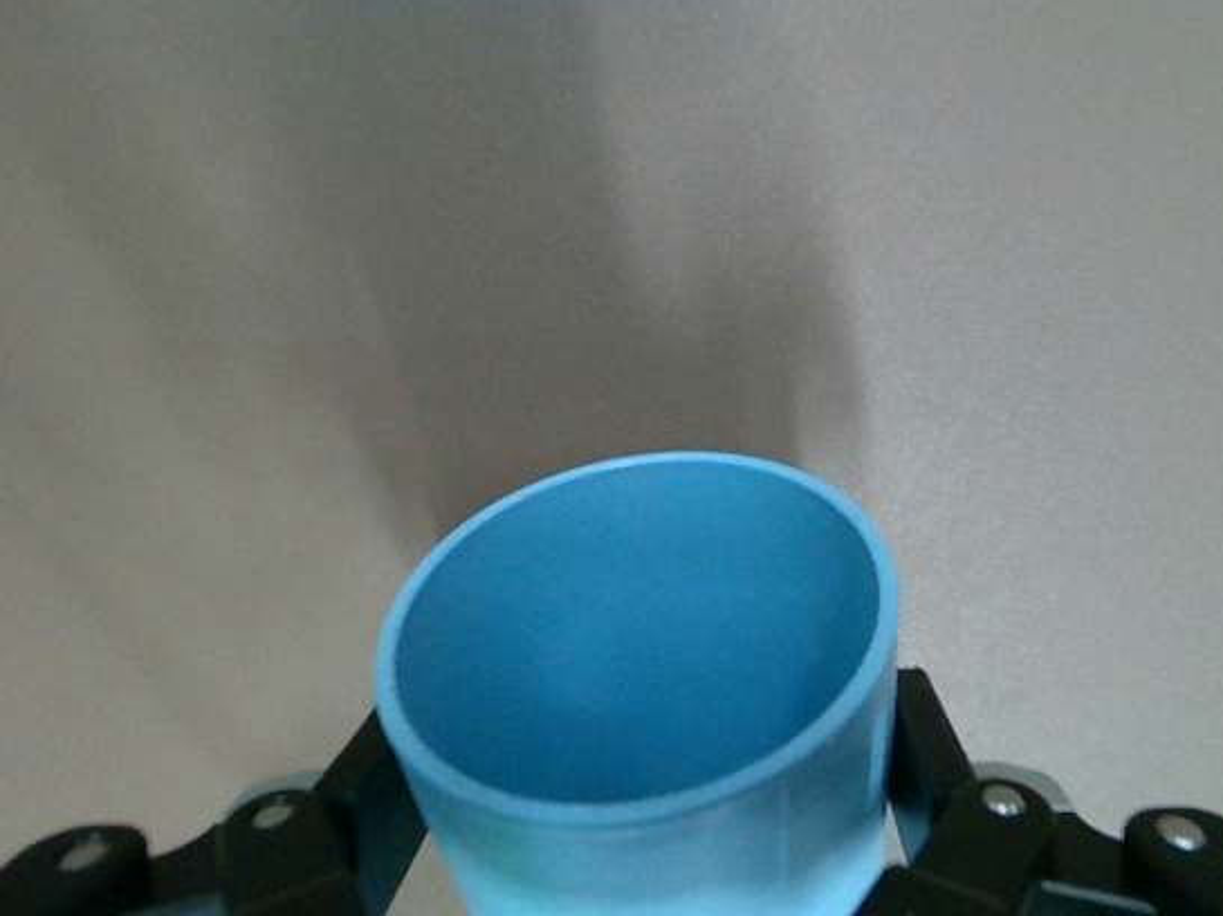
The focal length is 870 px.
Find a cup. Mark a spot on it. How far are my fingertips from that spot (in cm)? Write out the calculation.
Where the fingertips would meet: pixel (666, 697), depth ~ 16.4 cm
Cup: pixel (636, 674), depth ~ 18.1 cm
Ahead = object depth - fingertip depth = 18.1 - 16.4 = 1.7 cm
Right of the fingertips ~ -0.7 cm
Down from the fingertips ~ 0.2 cm
Distance = sqrt(ahead**2 + right**2 + down**2) = sqrt(1.7**2 + (-0.7)**2 + 0.2**2) = 1.8 cm
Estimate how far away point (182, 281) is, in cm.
18.5
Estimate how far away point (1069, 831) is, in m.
0.109
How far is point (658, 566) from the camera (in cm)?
17.5
